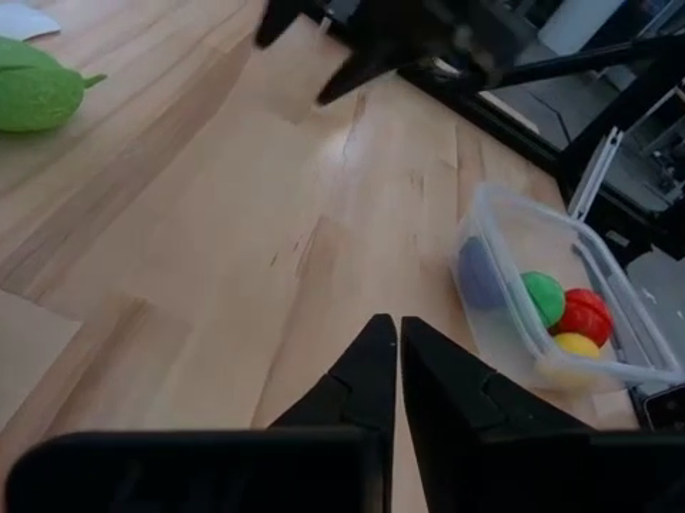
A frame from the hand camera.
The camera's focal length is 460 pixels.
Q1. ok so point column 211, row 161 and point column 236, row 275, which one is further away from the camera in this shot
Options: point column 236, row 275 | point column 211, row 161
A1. point column 211, row 161

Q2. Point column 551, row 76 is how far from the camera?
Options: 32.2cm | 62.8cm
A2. 62.8cm

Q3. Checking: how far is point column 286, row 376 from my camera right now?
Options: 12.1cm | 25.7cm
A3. 25.7cm

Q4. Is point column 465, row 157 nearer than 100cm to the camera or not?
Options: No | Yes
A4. Yes

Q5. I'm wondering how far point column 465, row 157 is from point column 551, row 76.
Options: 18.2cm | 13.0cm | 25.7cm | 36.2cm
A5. 18.2cm

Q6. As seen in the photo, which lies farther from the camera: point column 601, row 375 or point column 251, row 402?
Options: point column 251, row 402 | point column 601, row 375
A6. point column 601, row 375

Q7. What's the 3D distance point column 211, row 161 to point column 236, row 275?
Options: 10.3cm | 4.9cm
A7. 10.3cm

